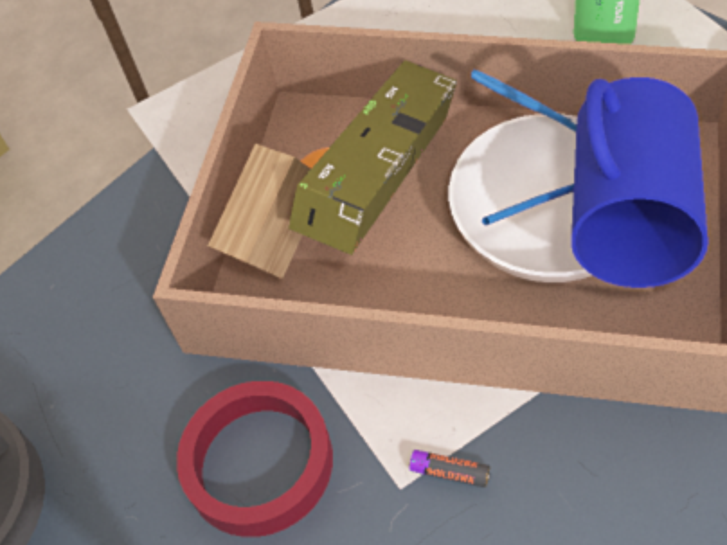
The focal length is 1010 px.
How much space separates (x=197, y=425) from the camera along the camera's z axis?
2.209 feet

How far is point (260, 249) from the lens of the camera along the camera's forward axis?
68.0 cm

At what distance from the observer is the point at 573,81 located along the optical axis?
2.556 ft

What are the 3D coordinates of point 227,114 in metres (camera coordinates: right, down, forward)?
(-0.101, -0.118, 0.753)

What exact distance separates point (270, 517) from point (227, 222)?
0.195m

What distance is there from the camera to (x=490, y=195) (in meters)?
0.761

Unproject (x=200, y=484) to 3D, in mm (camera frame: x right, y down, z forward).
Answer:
(-101, 133, 650)

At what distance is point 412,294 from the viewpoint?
73.2 cm

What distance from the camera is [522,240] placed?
0.741 metres

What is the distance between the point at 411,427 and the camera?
679 mm

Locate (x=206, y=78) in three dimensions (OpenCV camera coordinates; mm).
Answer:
(-137, -169, 883)

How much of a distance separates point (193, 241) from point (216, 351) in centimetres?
7.9

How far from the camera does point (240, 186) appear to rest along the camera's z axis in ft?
2.272

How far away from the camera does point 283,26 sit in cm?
79.9
